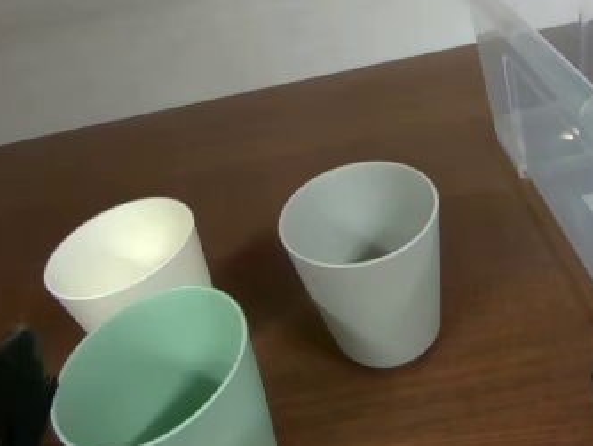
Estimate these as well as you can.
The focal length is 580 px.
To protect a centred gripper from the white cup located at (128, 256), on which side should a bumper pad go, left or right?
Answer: left
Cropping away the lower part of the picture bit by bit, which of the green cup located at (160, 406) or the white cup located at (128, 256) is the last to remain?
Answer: the white cup
